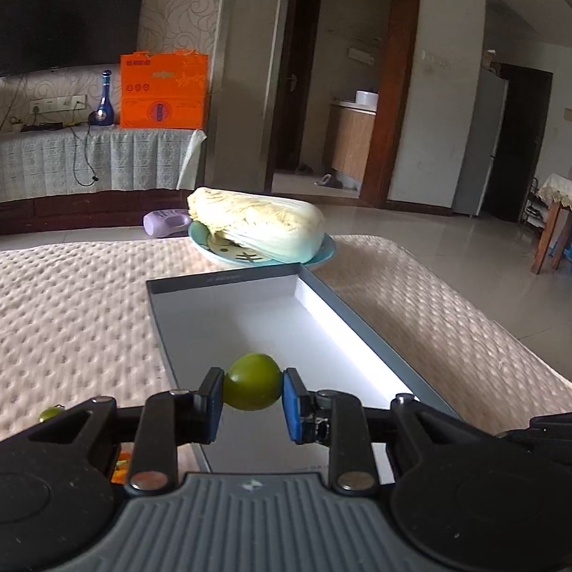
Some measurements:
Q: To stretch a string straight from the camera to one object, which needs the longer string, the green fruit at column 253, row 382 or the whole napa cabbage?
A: the whole napa cabbage
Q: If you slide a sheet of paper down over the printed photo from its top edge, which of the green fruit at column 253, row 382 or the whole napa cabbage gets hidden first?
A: the whole napa cabbage
